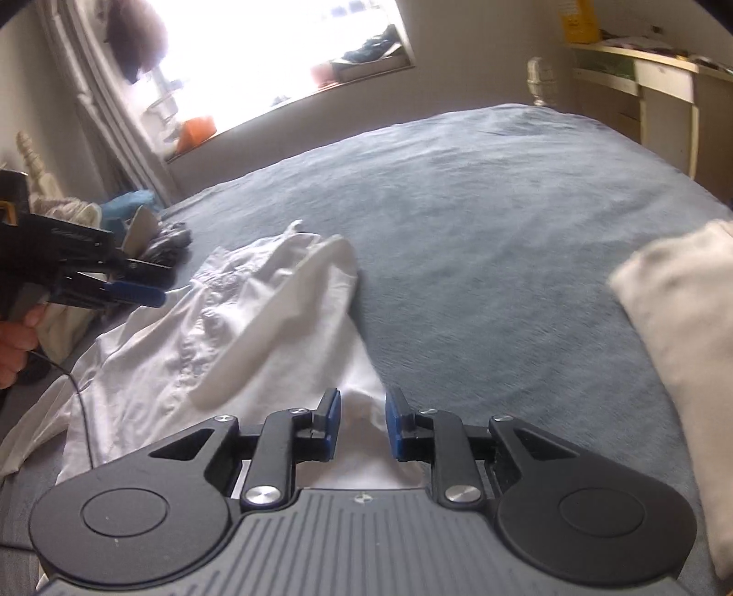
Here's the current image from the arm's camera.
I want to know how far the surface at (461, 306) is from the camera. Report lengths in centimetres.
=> 27.1 cm
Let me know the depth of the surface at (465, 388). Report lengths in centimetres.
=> 21.5 cm
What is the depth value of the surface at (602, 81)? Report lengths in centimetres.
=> 84.7 cm
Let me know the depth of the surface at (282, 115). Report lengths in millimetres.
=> 1398 mm
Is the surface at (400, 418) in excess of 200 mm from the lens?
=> no
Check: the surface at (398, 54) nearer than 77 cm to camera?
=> no
